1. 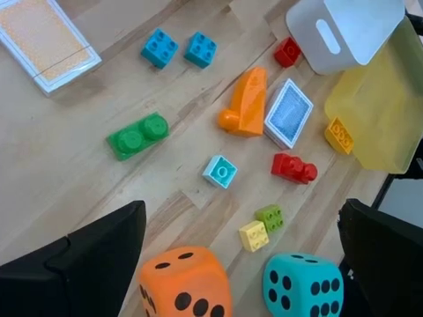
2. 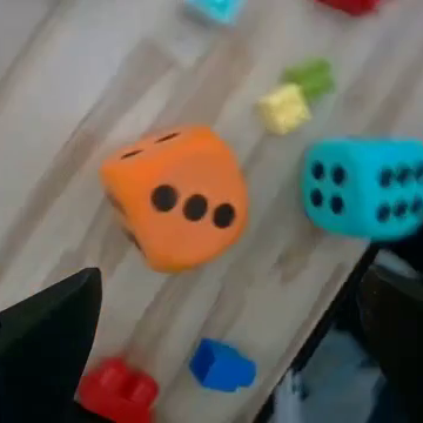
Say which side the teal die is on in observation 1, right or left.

right

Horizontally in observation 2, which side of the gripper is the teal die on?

right

